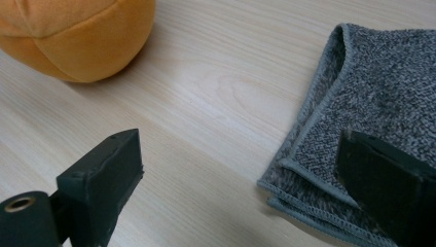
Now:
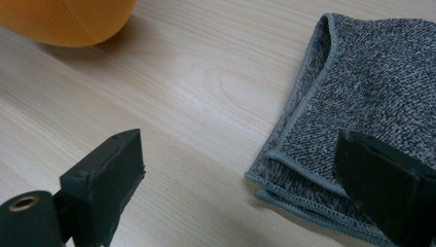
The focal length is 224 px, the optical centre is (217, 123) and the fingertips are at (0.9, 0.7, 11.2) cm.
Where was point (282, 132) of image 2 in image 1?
[295, 141]
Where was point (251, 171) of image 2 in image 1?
[263, 179]
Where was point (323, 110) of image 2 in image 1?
[336, 119]
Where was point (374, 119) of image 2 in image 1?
[389, 131]
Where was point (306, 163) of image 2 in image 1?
[319, 172]
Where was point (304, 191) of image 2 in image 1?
[317, 201]
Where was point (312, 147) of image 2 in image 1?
[325, 157]
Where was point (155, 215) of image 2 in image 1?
[168, 219]
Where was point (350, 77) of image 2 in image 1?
[364, 87]
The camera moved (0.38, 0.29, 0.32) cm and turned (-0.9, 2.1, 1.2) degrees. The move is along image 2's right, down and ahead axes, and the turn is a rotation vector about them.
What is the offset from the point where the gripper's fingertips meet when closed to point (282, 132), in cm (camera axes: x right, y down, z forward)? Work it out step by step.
Same point in image 1: (295, 141)
Lens distortion: small
Without the rotation = (295, 141) rotated by (0.9, -2.1, -1.2) degrees = (286, 136)
Disparity in x = 286 - 282 = 4 px, too small to triangulate
Depth by eye ≈ 16.1 cm
Right of the camera = (x - centre x) · depth / focal length = (282 - 217) · 16.1 / 224 = 4.7 cm
Down from the camera = (y - centre y) · depth / focal length = (132 - 123) · 16.1 / 224 = 0.6 cm
From the fingertips = (right, down, depth) - fingertips = (4.7, 0.6, 16.1) - (0.9, 0.7, 11.2) = (3.8, -0.1, 4.9) cm
Would the fingertips close on that exact spot? no
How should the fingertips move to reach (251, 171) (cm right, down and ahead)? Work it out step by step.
Same point in image 1: (263, 179)
Lens distortion: small
Without the rotation = (263, 179) rotated by (0.9, -2.1, -1.2) degrees = (255, 174)
Disparity in x = 255 - 251 = 4 px, too small to triangulate
Depth by eye ≈ 14.9 cm
Right of the camera = (x - centre x) · depth / focal length = (251 - 217) · 14.9 / 224 = 2.3 cm
Down from the camera = (y - centre y) · depth / focal length = (171 - 123) · 14.9 / 224 = 3.2 cm
From the fingertips = (right, down, depth) - fingertips = (2.3, 3.2, 14.9) - (0.9, 0.7, 11.2) = (1.4, 2.5, 3.7) cm
Would the fingertips close on that exact spot? no
